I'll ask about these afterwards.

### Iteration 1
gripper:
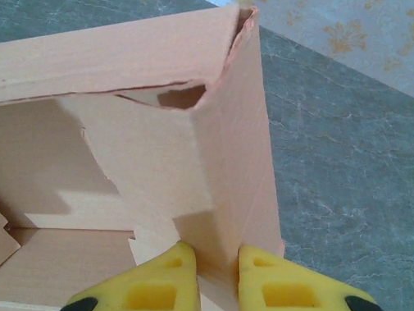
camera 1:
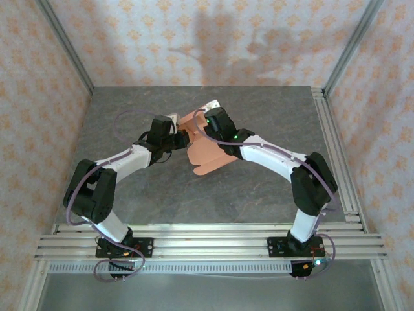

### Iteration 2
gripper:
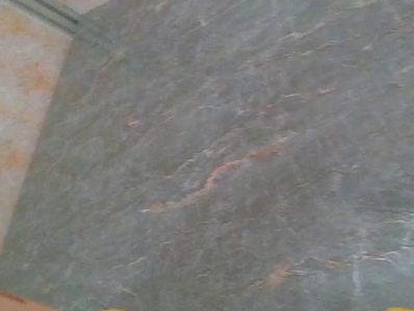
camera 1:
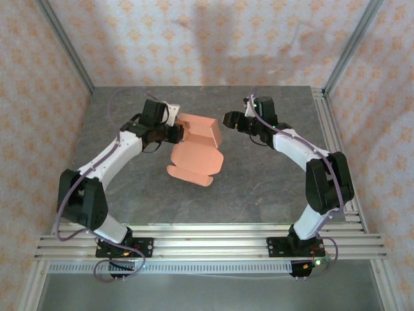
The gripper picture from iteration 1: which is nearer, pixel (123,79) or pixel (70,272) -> Pixel (123,79).
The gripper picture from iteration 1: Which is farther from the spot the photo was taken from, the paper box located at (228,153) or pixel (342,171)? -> Pixel (342,171).
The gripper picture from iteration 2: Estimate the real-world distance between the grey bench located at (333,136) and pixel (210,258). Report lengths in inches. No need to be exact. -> 5 inches.
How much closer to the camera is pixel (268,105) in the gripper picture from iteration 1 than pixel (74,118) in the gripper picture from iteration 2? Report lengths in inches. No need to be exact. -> 10 inches.
